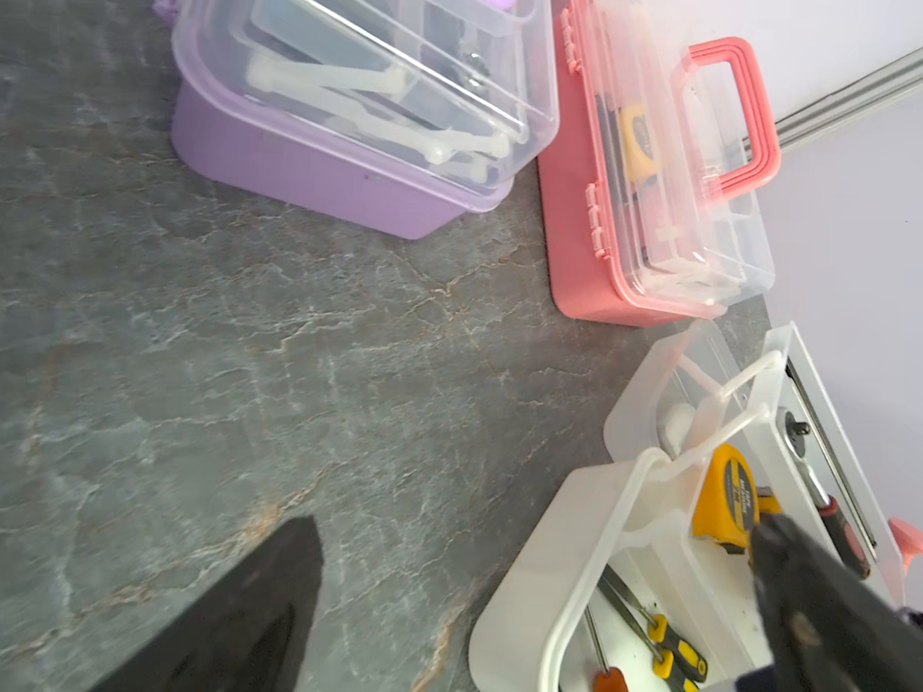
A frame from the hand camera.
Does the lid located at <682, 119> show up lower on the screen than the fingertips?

No.

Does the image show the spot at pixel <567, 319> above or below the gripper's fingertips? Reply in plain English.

The spot at pixel <567, 319> appears above the gripper's fingertips in the image.

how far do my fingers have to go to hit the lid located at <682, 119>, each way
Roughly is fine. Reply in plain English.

To get to the lid located at <682, 119>: 12 centimetres to the right, 3 centimetres up and 31 centimetres forward.

